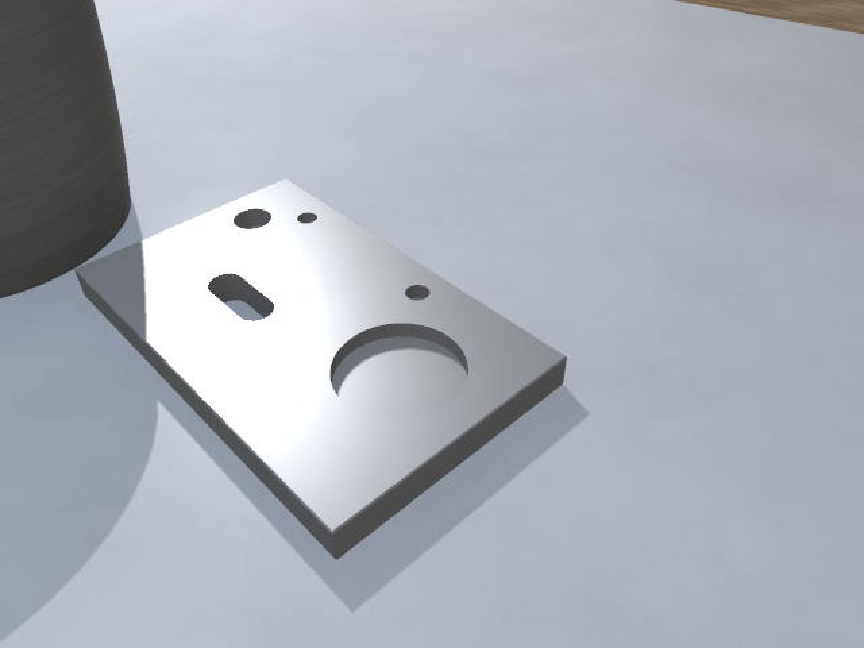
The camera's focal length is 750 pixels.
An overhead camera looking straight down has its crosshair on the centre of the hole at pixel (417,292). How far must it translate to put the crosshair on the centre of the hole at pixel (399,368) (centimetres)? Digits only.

4.0

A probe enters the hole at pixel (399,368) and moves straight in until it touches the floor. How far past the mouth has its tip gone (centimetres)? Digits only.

0.6

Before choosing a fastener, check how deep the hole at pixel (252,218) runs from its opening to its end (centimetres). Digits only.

0.9

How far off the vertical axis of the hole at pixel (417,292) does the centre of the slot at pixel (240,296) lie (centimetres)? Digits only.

6.5

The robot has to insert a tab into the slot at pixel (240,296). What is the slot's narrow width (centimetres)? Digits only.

1.3

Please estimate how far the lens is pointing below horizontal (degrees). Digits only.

41

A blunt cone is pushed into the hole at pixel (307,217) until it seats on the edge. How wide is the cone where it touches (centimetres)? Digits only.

0.8

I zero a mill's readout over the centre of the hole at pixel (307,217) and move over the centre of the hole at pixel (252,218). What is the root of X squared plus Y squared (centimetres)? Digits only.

2.3

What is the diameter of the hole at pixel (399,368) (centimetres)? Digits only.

4.6

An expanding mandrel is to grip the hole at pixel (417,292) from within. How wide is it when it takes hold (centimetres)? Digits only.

0.9

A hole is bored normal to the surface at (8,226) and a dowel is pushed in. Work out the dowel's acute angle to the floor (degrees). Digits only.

7

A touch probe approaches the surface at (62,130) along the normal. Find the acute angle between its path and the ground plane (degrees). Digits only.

4

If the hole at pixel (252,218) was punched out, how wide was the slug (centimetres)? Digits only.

1.6

